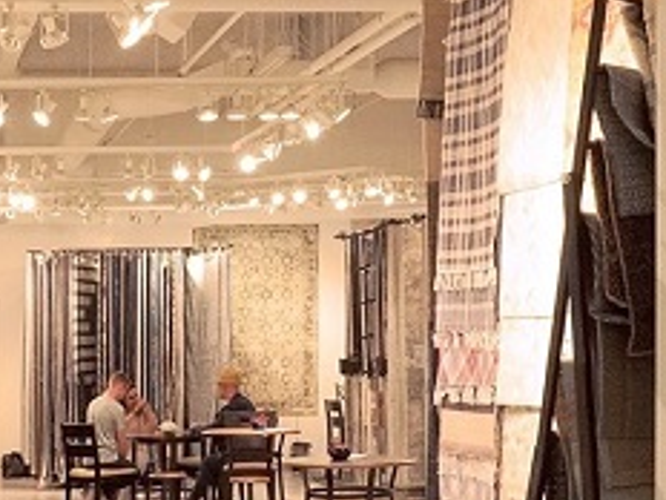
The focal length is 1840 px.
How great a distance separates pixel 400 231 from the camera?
17605 millimetres

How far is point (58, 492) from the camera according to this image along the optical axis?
1938 centimetres

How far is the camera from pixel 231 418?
1621 cm

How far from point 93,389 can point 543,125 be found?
557 inches

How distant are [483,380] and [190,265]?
1363 cm

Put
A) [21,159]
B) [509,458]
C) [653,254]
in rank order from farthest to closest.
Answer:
[21,159] → [509,458] → [653,254]

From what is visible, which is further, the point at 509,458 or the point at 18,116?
the point at 18,116

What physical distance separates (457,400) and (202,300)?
1350 centimetres

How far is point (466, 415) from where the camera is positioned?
19.3ft

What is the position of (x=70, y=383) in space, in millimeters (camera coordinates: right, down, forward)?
(-2728, 1386, 18943)

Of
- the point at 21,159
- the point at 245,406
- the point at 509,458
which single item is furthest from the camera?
the point at 21,159

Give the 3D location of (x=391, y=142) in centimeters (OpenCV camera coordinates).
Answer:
(60, -111, 1924)

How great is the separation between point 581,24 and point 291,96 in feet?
28.5

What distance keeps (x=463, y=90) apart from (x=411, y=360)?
36.4 feet

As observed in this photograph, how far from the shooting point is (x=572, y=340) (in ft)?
14.7

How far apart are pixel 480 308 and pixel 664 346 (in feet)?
6.49

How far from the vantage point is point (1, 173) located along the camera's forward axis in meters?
18.9

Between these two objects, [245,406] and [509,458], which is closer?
[509,458]

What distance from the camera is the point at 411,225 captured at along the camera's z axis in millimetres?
17303

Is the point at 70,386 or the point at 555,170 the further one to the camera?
the point at 70,386

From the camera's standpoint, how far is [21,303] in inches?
843

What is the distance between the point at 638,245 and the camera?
14.3ft

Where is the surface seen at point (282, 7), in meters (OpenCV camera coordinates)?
(-0.29, -1.37, 10.48)
